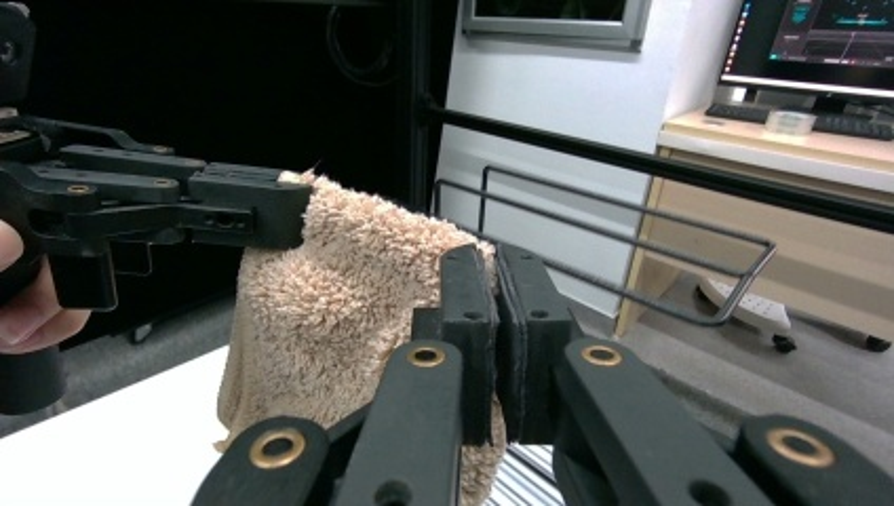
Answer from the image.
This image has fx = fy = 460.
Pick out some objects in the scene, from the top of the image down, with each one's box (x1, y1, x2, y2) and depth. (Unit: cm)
1. computer monitor: [719, 0, 894, 110], 127.5 cm
2. black metal rack: [399, 0, 894, 325], 147.3 cm
3. black keyboard: [704, 103, 894, 141], 122.4 cm
4. wooden desk: [616, 112, 894, 339], 112.3 cm
5. white power strip: [698, 278, 791, 335], 157.2 cm

